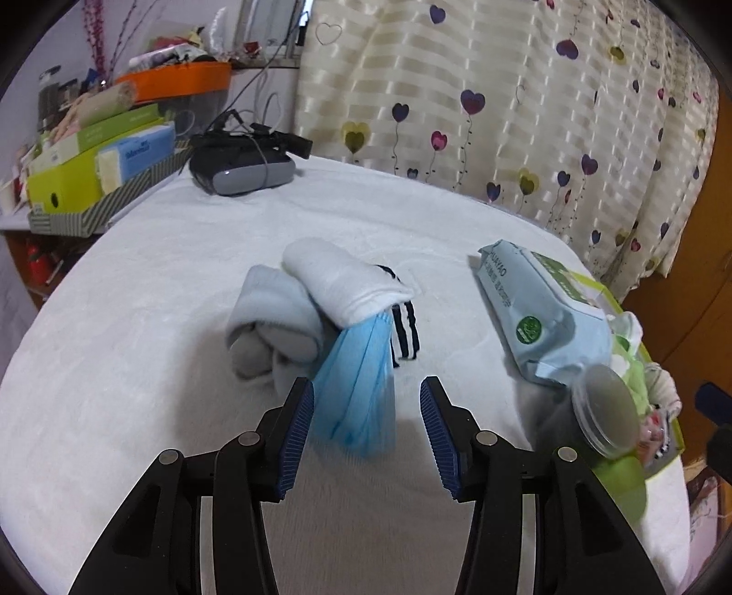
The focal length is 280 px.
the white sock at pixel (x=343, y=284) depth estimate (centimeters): 15.0
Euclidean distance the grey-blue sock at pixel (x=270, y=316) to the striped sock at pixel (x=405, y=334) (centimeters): 8.8
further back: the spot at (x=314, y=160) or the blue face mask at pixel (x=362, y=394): spot at (x=314, y=160)
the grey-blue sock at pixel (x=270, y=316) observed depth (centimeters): 14.2
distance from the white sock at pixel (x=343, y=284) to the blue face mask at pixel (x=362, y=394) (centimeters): 5.8
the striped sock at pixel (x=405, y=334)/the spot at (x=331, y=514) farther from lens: striped sock at pixel (x=405, y=334)
